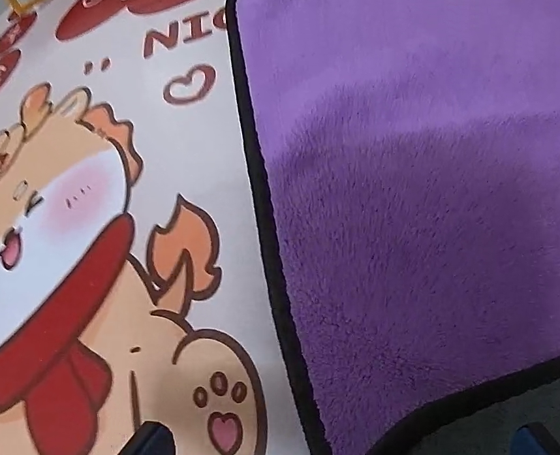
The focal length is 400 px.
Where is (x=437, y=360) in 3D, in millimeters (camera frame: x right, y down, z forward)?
(56, 47, 130)

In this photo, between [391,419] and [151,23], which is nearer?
[391,419]

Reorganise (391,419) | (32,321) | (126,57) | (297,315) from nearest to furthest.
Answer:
(391,419) → (297,315) → (32,321) → (126,57)

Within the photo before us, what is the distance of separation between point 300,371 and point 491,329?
0.074m

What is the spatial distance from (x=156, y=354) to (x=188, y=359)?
0.015 metres

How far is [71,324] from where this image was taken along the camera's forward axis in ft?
0.533

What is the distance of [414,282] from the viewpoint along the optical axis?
5.63 inches

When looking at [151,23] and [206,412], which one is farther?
[151,23]

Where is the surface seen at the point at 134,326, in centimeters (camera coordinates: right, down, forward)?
(-6.2, 3.8, 15.7)

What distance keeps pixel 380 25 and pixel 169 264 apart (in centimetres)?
16.9

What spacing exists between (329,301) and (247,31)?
0.539 feet

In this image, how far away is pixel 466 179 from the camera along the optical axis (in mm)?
158

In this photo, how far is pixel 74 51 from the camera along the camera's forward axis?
0.252 m

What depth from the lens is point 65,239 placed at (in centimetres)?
18.1

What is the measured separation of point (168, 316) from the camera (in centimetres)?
15.7

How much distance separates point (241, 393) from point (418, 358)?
2.63 inches

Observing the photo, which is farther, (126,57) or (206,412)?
(126,57)

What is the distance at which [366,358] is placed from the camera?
134 millimetres

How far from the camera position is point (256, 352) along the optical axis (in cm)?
14.5

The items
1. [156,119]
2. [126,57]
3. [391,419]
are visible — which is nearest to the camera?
[391,419]

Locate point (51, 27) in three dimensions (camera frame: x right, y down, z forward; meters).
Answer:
(-0.205, -0.187, 0.282)

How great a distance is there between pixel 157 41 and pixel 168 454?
0.234 m

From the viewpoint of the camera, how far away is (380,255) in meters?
0.149
